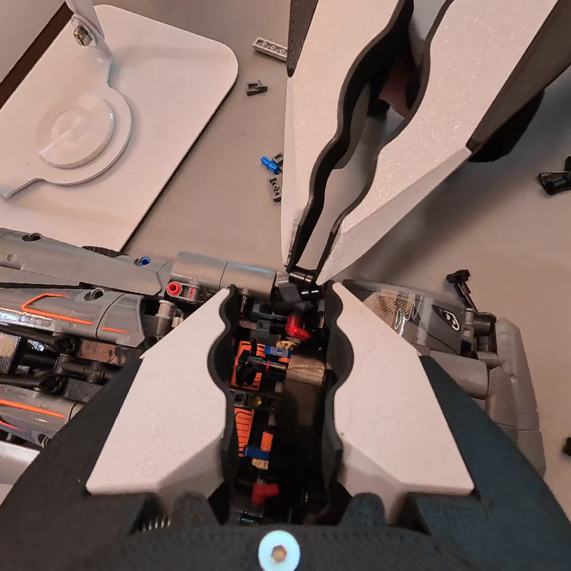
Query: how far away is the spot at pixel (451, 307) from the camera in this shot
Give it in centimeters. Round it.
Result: It's roughly 15 centimeters from the lens.
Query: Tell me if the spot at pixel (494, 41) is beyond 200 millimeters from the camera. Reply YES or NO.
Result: NO.
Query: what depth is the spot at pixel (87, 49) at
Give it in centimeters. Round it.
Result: Maybe 29 centimeters.
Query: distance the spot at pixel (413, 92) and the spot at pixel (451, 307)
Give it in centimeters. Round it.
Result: 9 centimeters or so.
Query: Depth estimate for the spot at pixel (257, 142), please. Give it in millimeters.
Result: The camera is 244 millimeters from the spot at pixel (257, 142).
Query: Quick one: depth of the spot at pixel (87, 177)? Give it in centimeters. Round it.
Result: Around 24 centimeters.
